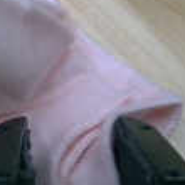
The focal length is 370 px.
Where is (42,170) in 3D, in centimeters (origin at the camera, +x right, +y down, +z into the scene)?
(-1.3, 2.1, 9.5)

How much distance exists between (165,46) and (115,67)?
30mm

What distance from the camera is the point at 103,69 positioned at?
0.116 m

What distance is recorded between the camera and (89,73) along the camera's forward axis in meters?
0.113

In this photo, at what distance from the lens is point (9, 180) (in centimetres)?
6.2

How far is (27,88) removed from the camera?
0.331 feet

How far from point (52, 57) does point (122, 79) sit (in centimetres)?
2.3

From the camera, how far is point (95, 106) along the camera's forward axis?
4.17 inches

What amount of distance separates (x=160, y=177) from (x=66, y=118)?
43 millimetres

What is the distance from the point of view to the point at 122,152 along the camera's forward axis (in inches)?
3.35

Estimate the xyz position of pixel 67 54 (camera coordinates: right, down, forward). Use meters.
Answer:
(-0.008, -0.012, 0.116)

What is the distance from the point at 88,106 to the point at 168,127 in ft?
0.087

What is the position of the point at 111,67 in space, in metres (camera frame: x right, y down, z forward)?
(0.006, -0.007, 0.117)

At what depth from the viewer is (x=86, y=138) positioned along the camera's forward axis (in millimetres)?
99

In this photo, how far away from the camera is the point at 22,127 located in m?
0.085

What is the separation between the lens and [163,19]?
145 millimetres
